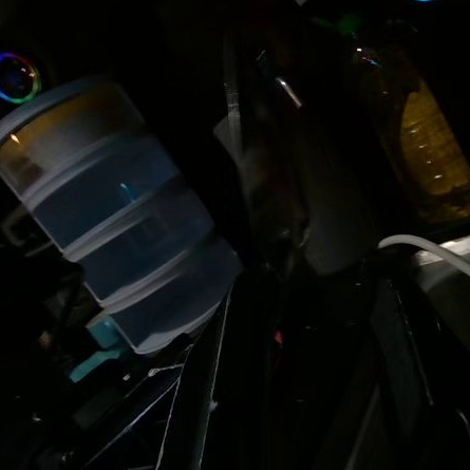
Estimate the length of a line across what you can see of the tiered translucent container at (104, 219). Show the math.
Physical span ≈ 20.1 cm
Opposite edges: (64, 251), (175, 165)
Span in pixels = √((175 − 64)² + (251 − 165)²) = 140 px
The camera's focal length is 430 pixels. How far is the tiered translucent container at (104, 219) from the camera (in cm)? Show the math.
Distance from the camera = focal length × physical span / span in pixels = 430 × 20.1 / 140 = 61.7 cm
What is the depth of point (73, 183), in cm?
57.1
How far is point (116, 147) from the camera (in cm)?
59.0
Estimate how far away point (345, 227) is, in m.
0.495
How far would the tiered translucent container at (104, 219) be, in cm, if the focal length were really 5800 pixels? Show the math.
Distance from the camera = focal length × physical span / span in pixels = 5800 × 20.1 / 140 = 832.7 cm
